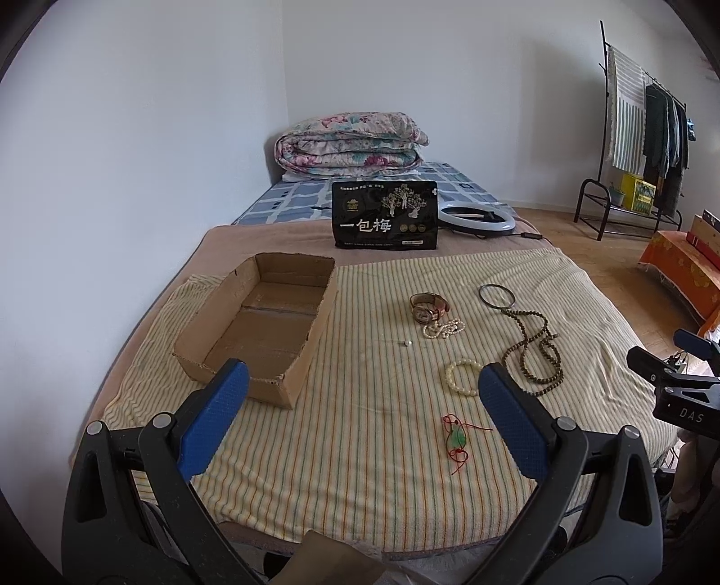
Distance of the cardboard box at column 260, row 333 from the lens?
39.8cm
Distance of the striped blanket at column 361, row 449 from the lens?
25.8cm
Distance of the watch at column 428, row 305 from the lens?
44.5cm
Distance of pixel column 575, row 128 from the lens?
139.8cm
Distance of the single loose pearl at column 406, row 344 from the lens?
37.7cm
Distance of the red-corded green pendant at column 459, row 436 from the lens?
25.9cm
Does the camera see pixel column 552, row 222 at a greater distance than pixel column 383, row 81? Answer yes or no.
yes
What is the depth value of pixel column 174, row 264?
56.9cm
